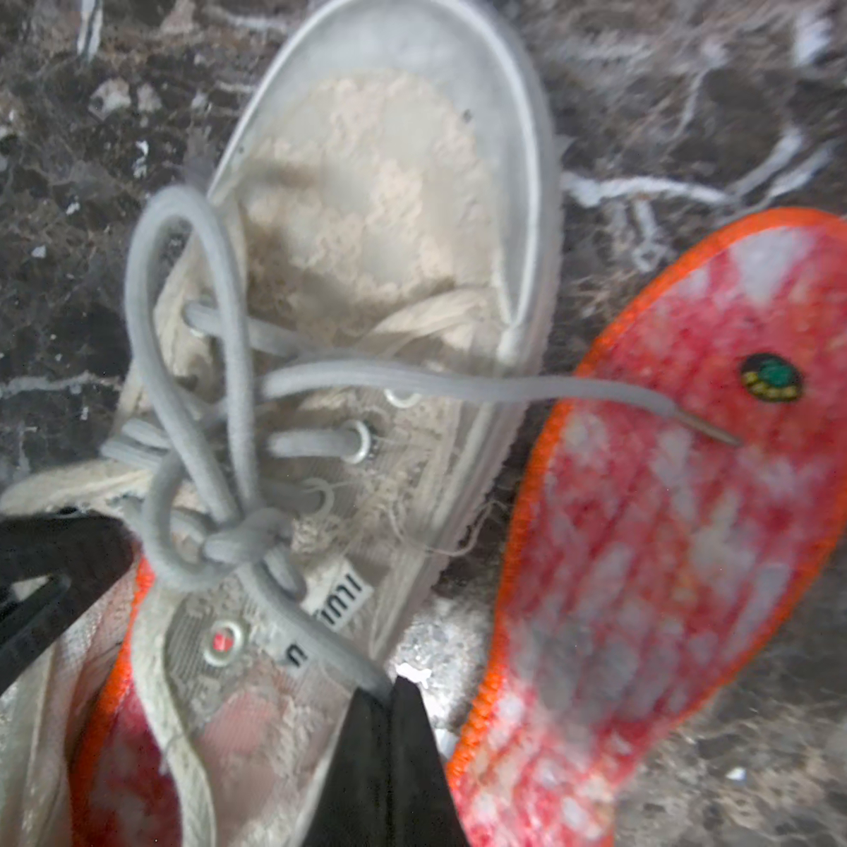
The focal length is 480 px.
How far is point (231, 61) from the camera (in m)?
0.166
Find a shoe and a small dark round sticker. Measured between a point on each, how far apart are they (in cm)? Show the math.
Shoe: at (675, 536), depth ≈ 12.7 cm
Small dark round sticker: at (773, 380), depth ≈ 13.2 cm
Difference in the image plane ≈ 5.0 cm
Depth difference = 13.2 - 12.7 = 0.5 cm
Straight-line distance = sqrt(difference in the image plane^2 + depth difference^2) = sqrt(5.0^2 + 0.5^2) = 5.0 cm
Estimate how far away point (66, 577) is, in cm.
11.2
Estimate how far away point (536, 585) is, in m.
0.134
